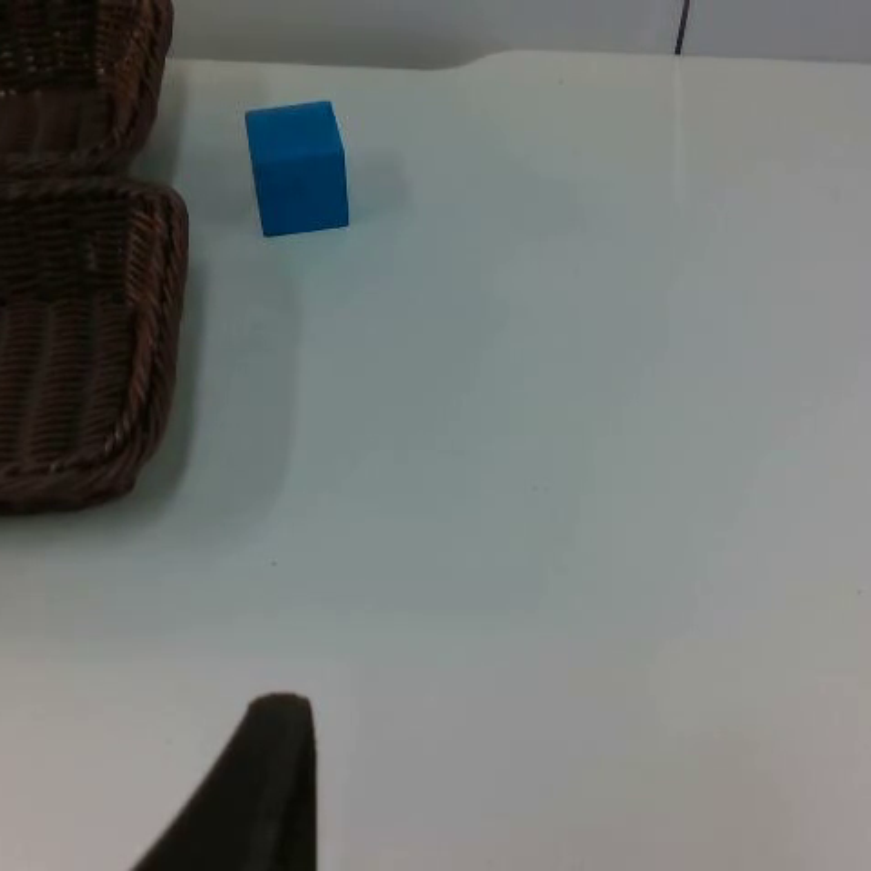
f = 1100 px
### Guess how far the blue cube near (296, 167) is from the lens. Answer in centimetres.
It's about 58.4 cm away.

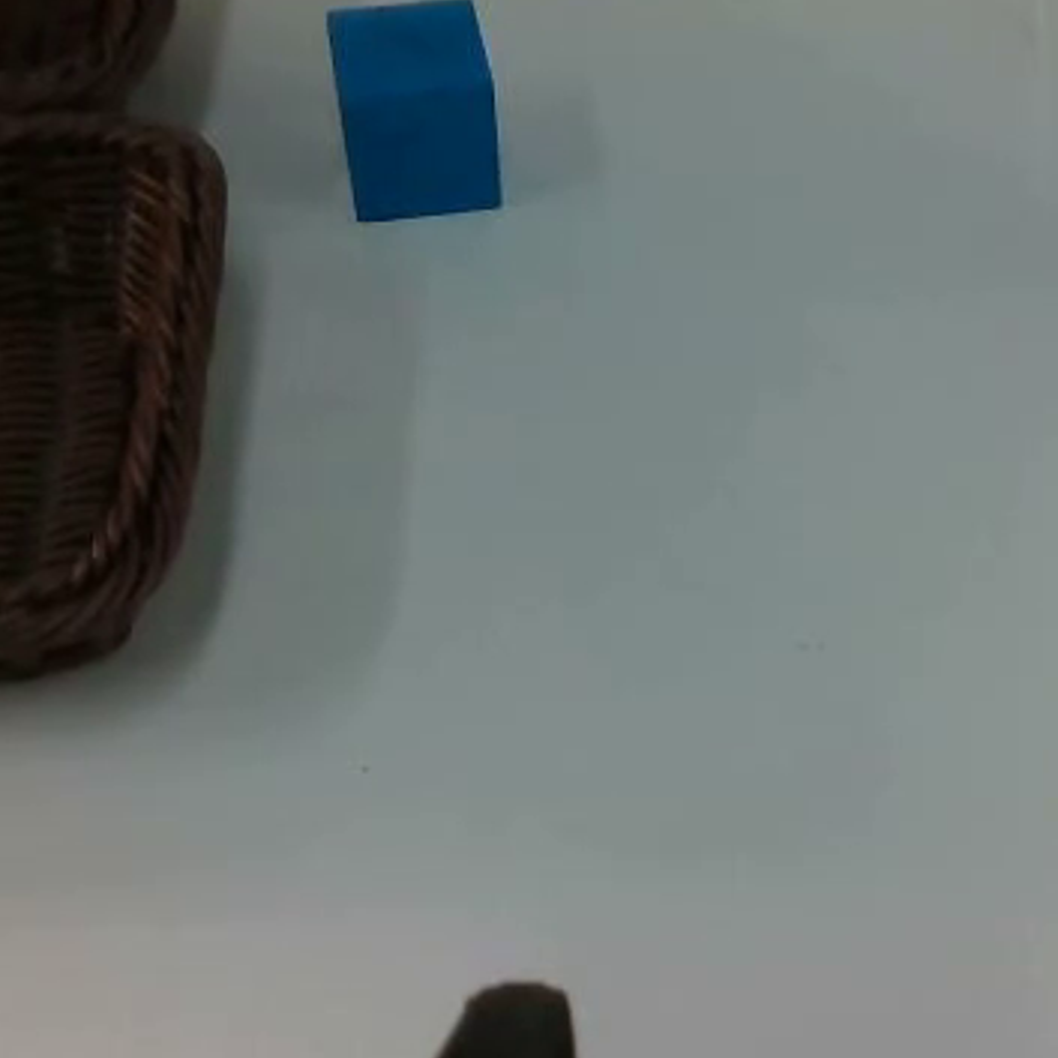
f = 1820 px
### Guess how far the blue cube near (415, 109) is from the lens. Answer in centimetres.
It's about 57.9 cm away.

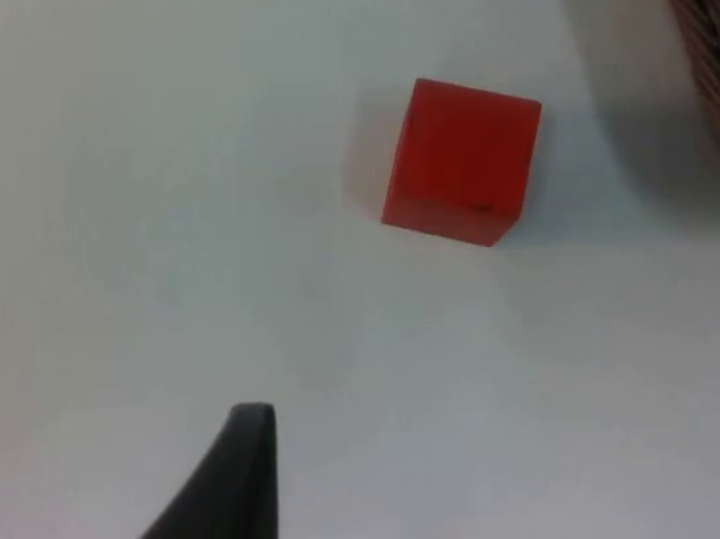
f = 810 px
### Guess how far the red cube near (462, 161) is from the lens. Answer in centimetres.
It's about 31.2 cm away.

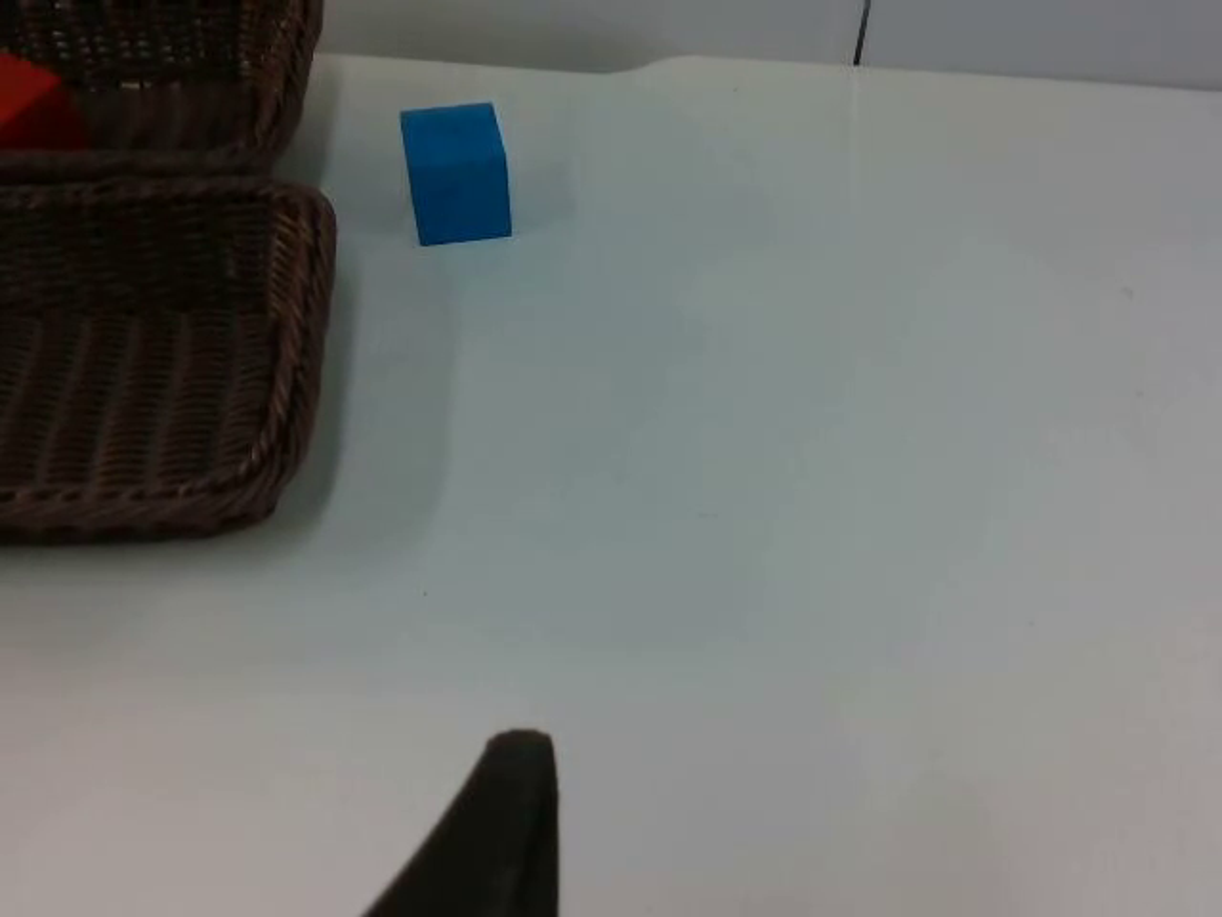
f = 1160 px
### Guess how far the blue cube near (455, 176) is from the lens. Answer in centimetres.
It's about 58.0 cm away.

